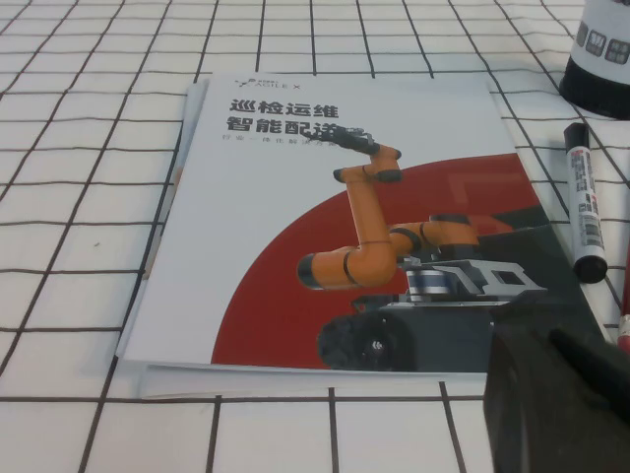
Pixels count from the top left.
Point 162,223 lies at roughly 345 mm from the camera.
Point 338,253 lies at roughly 318 mm from the camera.
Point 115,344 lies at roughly 278 mm from the camera.
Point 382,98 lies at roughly 457 mm from the camera.
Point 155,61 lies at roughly 508 mm from the camera.
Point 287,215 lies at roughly 342 mm from the camera.
